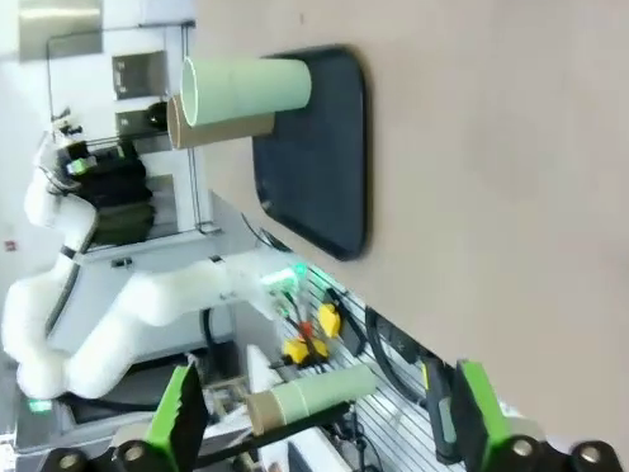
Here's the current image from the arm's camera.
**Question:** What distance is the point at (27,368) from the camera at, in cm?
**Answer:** 87.9

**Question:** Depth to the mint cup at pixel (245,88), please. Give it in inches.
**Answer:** 21.1

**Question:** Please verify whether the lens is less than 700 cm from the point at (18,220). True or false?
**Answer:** True

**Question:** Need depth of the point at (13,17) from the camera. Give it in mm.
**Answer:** 2854

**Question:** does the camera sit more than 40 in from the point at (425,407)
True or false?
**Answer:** False

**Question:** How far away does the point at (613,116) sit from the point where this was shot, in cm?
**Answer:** 24.6

